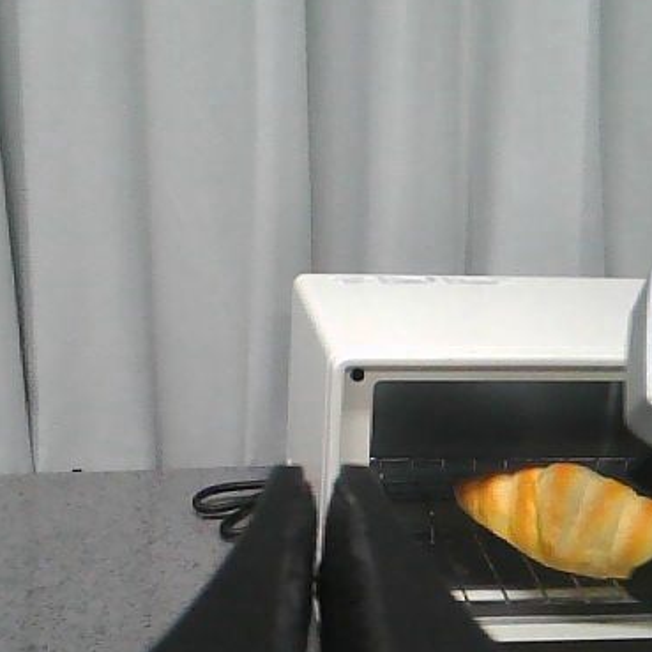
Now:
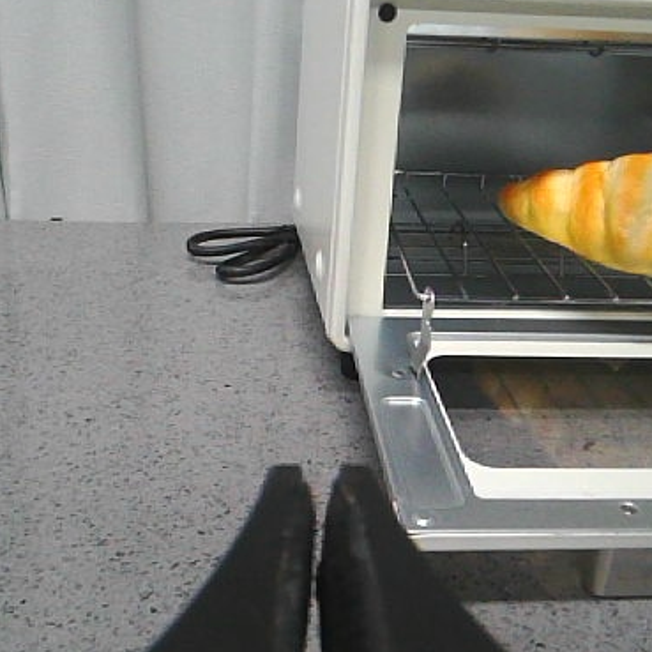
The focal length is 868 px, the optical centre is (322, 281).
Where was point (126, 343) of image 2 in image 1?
[142, 616]
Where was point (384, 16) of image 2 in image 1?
[355, 377]
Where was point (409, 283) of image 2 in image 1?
hidden
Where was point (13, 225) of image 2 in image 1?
[40, 479]
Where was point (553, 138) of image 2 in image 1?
[506, 401]
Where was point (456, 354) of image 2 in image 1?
hidden
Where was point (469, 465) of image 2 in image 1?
out of view
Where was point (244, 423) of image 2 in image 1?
out of view
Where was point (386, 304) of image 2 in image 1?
hidden
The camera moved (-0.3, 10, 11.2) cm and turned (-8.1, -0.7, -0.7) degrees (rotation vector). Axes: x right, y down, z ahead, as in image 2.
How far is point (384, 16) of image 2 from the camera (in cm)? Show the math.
Same point in image 1: (355, 377)
Lens distortion: small
Corrected for the turn = (355, 377) rotated by (8.1, 0.7, 0.7) degrees = (365, 254)
Disparity in y = 254 - 16 = 238 px
Pixels from centre = 254 - 281 = -27 px
Depth = (focal length · move down - pixels from centre · move ahead) / disparity = (868 · 10 - (-27) · 11.2) / 238 = (8680 - (-302.4)) / 238 = 8982.4 / 238 = 37.7 cm
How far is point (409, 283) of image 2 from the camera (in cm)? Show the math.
Same point in image 1: hidden, so can't triangulate
Depth by eye ≈ 49.8 cm
